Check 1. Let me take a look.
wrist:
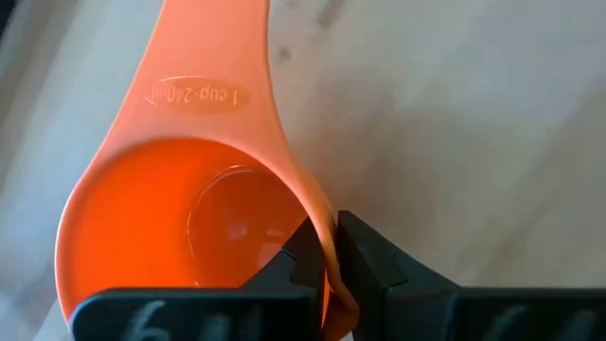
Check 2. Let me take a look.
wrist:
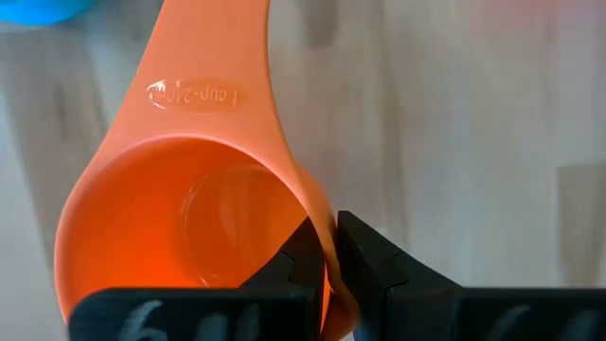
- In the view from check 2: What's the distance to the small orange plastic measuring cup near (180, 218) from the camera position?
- 12.4 centimeters
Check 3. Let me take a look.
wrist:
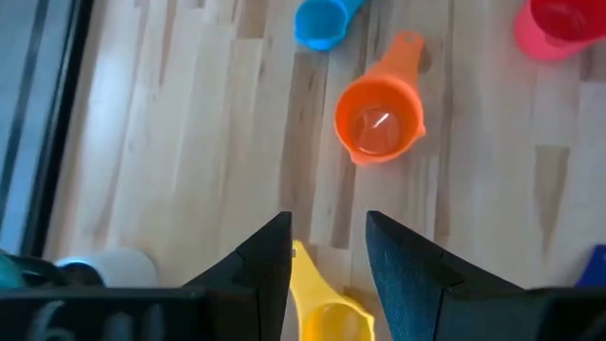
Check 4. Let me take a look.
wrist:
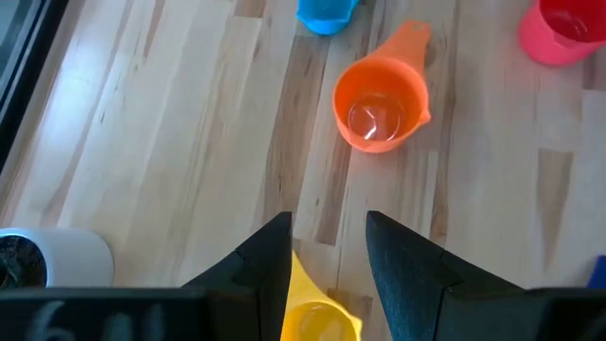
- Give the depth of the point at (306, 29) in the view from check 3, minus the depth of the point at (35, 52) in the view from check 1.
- 20.2 centimeters
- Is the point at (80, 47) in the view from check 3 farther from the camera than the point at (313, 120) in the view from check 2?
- yes
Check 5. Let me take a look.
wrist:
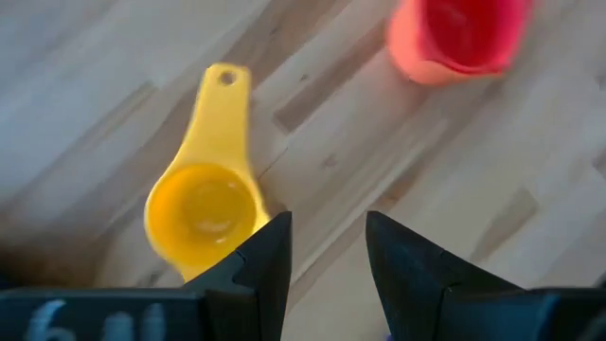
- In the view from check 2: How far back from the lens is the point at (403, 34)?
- 15.0 centimeters
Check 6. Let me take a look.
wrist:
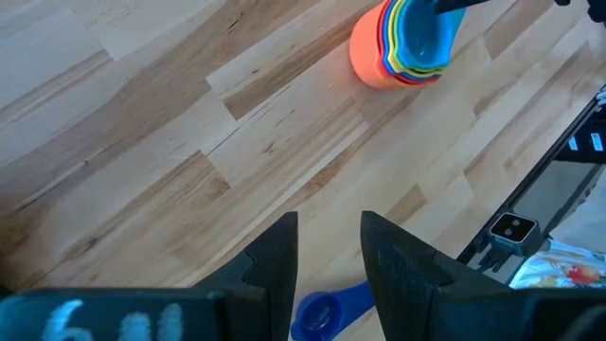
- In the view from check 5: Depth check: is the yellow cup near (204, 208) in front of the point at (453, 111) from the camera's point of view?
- yes
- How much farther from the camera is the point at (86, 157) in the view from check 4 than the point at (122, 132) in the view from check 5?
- 13.8 centimeters
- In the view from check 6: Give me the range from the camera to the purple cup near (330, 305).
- 31.8 centimeters
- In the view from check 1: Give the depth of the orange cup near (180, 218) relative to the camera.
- 12.3 centimeters
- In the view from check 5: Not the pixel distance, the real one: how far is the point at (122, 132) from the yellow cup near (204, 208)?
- 8.2 centimeters
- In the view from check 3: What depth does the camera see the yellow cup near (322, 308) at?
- 30.8 centimeters
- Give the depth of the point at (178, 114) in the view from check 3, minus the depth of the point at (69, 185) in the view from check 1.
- 25.0 centimeters
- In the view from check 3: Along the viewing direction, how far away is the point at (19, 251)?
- 41.3 centimeters
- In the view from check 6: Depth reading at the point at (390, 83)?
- 28.4 centimeters
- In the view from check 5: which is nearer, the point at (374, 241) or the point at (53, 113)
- the point at (374, 241)
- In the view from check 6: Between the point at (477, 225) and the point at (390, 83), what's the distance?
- 26.7 centimeters
